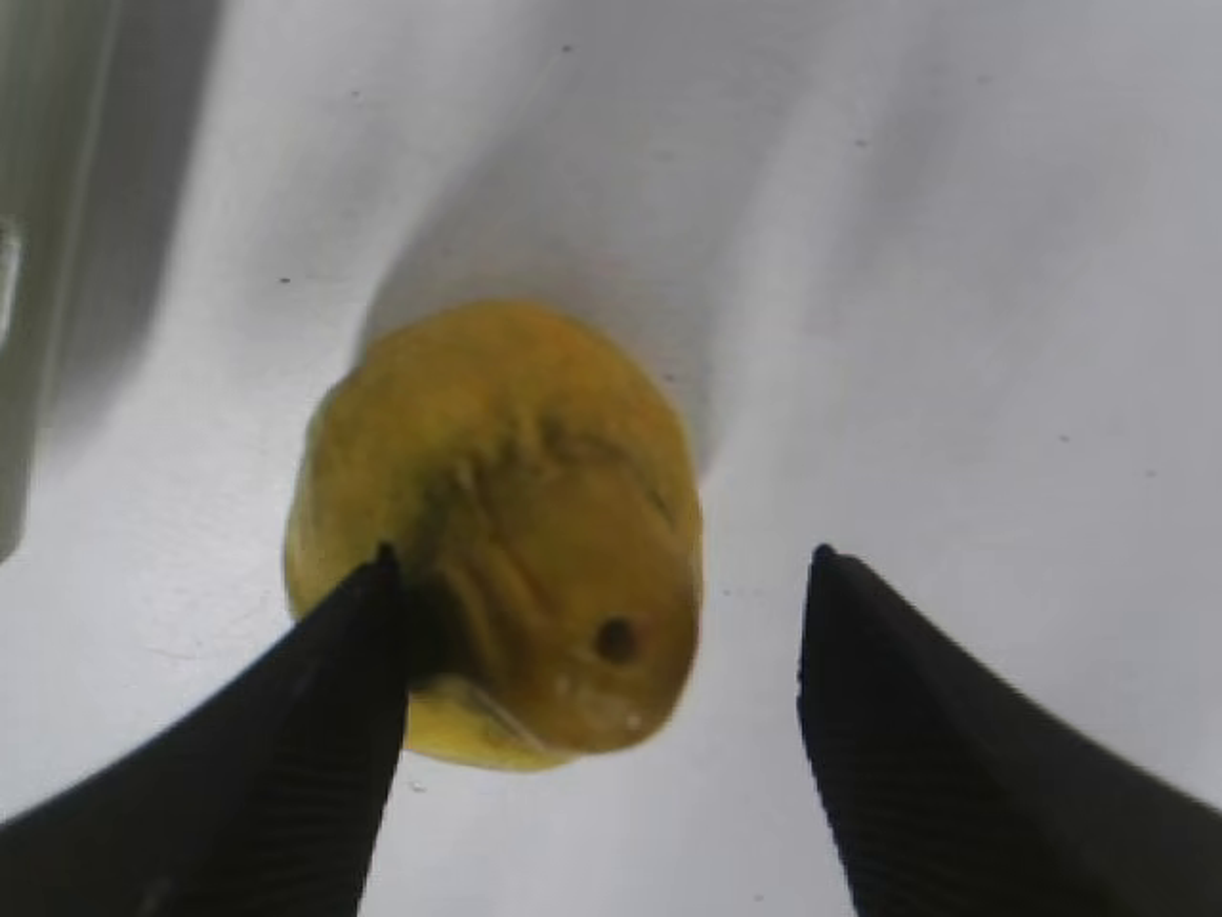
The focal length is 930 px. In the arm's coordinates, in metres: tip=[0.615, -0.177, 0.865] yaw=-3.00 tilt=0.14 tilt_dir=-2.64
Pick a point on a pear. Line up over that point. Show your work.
Pear: at (501, 537)
Going straight down, the gripper lands at: (606, 620)
Offset right in the image ≈ -0.013 m
Offset up in the image ≈ 0.015 m
Image right, in the arm's axes = (cos(yaw), sin(yaw)) = (cos(-3.00), sin(-3.00)) = (-0.990, -0.141)
Image up, in the arm's axes = (-sin(yaw), cos(yaw)) = (0.141, -0.990)
Move = offset right × image right + offset up × image up = -0.013 × (-0.990, -0.141) + 0.015 × (0.141, -0.990) = (0.015, -0.013) m
New position = tip + move = (0.615, -0.177) + (0.015, -0.013) = (0.630, -0.190) m
Distance to move = √(0.015² + (-0.013)²) = 0.01985 m
Lined up to begin with (within 0.02 m)? 0.01985 < 0.02, so yes
